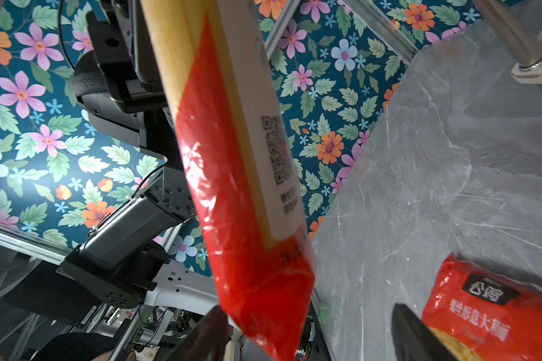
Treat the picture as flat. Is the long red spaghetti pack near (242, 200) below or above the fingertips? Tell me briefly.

The long red spaghetti pack near (242, 200) appears above the fingertips in the picture.

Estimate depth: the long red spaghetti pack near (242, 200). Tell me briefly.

Close to 7.3 cm.

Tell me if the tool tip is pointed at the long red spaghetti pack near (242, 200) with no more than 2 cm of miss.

No.

